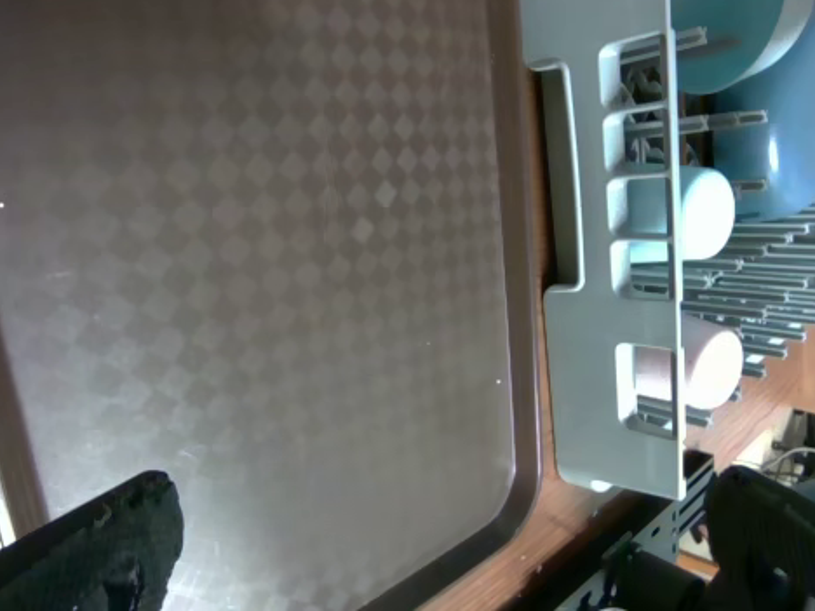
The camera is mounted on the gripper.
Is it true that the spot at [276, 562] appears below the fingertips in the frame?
yes

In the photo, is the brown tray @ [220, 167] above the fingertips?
yes

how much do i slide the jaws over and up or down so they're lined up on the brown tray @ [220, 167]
9.7 centimeters to the left, 1.4 centimeters up

